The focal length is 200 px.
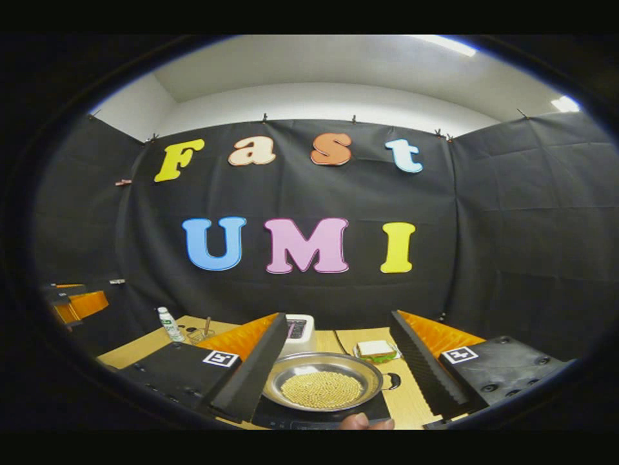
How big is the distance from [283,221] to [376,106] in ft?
3.065

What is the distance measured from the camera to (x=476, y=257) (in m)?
0.692

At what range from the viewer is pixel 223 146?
2.907 ft

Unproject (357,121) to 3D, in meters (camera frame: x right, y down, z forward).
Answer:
(0.230, -0.699, 0.864)

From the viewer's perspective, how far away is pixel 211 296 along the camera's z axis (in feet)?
2.878

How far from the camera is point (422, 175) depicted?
2.689 ft

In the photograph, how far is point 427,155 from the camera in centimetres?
81.6

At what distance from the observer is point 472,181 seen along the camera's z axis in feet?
2.300

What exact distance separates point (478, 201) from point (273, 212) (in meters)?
1.022

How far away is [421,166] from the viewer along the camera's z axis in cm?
82.0

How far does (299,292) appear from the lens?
840mm

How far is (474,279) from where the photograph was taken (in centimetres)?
68.0

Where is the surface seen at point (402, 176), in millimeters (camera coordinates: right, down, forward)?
(436, -317, 827)

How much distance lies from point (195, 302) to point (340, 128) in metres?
1.291

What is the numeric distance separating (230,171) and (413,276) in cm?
108.0

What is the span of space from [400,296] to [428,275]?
0.610 ft

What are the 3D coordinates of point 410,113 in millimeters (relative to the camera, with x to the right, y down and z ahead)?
(563, -849, 827)

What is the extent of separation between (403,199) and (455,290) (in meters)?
0.623
